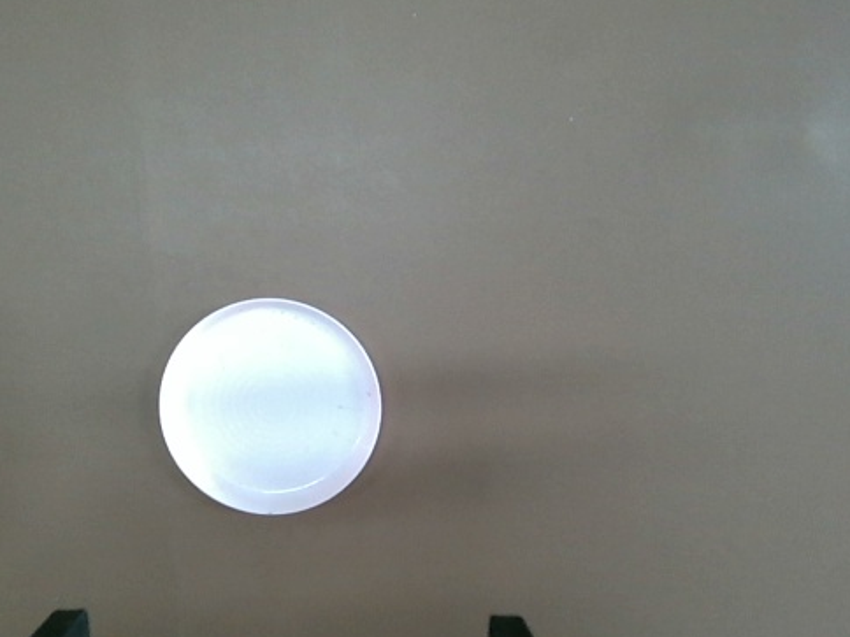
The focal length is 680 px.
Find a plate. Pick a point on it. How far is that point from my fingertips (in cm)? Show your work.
Where the fingertips would meet: pixel (296, 631), depth: about 16.4 cm
Plate: pixel (269, 402), depth: about 58.3 cm
Forward = object depth - fingertip depth = 58.3 - 16.4 = 41.9 cm
Right of the fingertips: about -5.1 cm
Down from the fingertips: about -4.4 cm
Distance = sqrt(forward^2 + right^2 + down^2) = sqrt(41.9^2 + (-5.1)^2 + (-4.4)^2) = 42.4 cm
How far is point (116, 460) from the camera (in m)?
0.592
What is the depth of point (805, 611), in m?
0.631
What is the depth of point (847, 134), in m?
0.558
